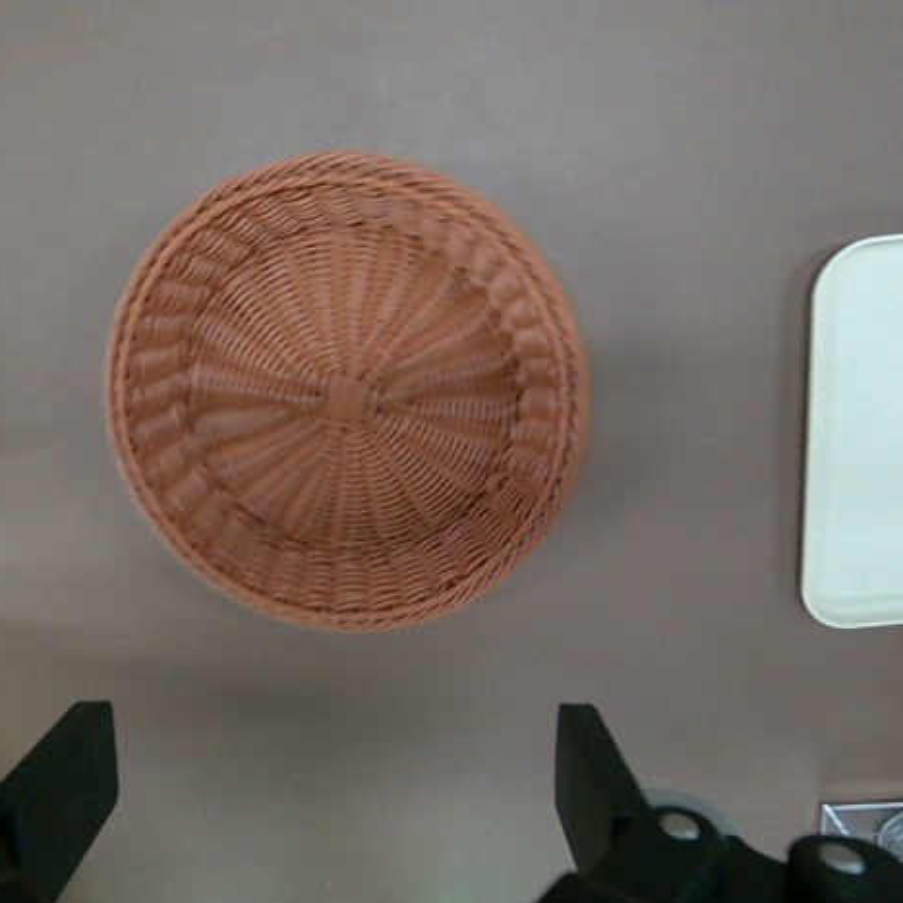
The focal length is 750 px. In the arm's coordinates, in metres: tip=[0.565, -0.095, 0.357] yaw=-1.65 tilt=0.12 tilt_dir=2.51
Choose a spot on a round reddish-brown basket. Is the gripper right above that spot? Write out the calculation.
Round reddish-brown basket: at (347, 372)
Going straight down, the gripper lands at: (410, 413)
Offset right in the image ~ -0.040 m
Offset up in the image ~ 0.028 m
Image right, in the arm's axes = (cos(yaw), sin(yaw)) = (cos(-1.65), sin(-1.65)) = (-0.079, -0.997)
Image up, in the arm's axes = (-sin(yaw), cos(yaw)) = (0.997, -0.079)
Move = offset right * image right + offset up * image up = -0.040 * (-0.079, -0.997) + 0.028 * (0.997, -0.079) = (0.031, 0.038) m
New position = tip + move = (0.565, -0.095) + (0.031, 0.038) = (0.596, -0.057) m
Distance to move = sqrt(0.031**2 + 0.038**2) = 0.049 m
Lined up (within 0.02 m)? 0.049 >= 0.02, so no
